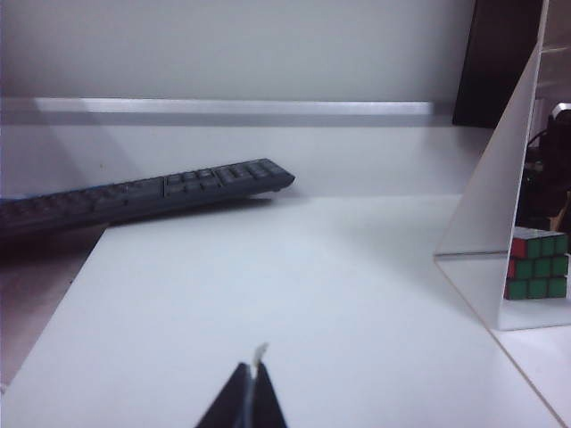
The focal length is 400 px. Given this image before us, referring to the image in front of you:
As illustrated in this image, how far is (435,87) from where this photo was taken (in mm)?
610

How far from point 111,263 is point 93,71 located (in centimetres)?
31.1

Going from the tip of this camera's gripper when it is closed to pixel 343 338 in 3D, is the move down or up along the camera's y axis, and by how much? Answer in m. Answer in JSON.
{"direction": "down", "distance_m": 0.051}

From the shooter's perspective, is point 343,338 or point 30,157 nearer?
point 343,338

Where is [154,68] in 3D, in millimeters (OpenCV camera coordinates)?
(-188, -200, 554)

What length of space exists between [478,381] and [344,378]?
0.086 metres

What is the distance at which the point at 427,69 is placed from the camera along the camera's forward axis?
0.599 m

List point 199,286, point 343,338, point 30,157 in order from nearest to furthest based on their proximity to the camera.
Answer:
point 343,338
point 199,286
point 30,157

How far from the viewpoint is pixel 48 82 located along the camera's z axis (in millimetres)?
540

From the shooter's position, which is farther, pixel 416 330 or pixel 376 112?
pixel 376 112

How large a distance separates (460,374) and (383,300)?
0.279ft

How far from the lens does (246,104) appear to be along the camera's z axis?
0.567 m

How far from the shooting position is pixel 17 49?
1.704 feet

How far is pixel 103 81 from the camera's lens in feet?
1.811

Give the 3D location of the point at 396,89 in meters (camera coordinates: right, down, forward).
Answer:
(0.154, -0.187, 0.605)

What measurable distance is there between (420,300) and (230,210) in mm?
248

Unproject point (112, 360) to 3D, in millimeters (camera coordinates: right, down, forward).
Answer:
(-118, 95, 266)

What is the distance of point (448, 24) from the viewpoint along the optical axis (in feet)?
1.899

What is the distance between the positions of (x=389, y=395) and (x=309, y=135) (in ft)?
1.331

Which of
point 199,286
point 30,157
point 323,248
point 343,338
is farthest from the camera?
point 30,157

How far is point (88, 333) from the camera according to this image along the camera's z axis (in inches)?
11.34

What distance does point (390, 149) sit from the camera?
0.606m

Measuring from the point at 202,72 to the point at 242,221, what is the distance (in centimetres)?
23.8

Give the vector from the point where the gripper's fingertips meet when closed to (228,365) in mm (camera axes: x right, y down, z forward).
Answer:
(-33, 61, 171)

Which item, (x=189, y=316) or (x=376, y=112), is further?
(x=376, y=112)

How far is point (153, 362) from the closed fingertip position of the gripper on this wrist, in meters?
0.199

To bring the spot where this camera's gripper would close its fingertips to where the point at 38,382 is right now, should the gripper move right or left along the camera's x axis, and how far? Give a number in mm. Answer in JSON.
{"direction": "left", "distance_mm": 146}
